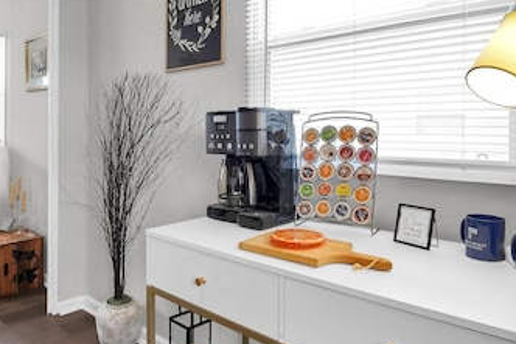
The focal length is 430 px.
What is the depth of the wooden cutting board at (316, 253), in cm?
113.4
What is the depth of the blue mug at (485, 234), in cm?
110.2
